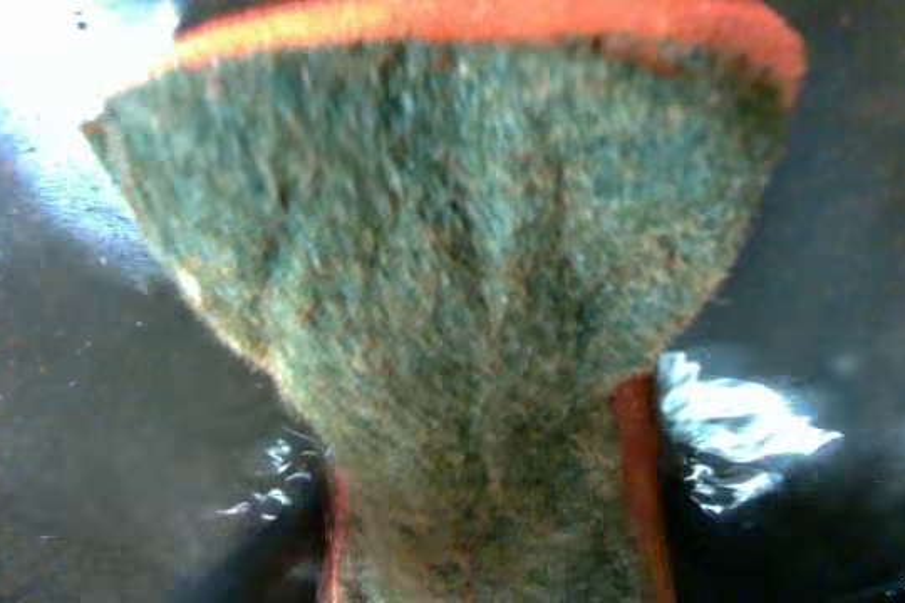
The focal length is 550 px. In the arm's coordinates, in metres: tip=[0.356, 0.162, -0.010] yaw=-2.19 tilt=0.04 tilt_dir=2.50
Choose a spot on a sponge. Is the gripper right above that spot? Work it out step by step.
Sponge: pixel (463, 283)
Going straight down, the gripper lands at: (492, 495)
Gap right in the image ≈ -0.004 m
Gap up in the image ≈ 0.044 m
Image right, in the arm's axes = (cos(yaw), sin(yaw)) = (cos(-2.19), sin(-2.19)) = (-0.580, -0.814)
Image up, in the arm's axes = (-sin(yaw), cos(yaw)) = (0.814, -0.580)
Move = gap right × image right + gap up × image up = -0.004 × (-0.580, -0.814) + 0.044 × (0.814, -0.580) = (0.038, -0.022) m
New position = tip + move = (0.356, 0.162) + (0.038, -0.022) = (0.394, 0.140) m
Length of the move = √(0.038² + (-0.022)²) = 0.044 m
Lined up (within 0.02 m)? 0.044 ≥ 0.02, so no
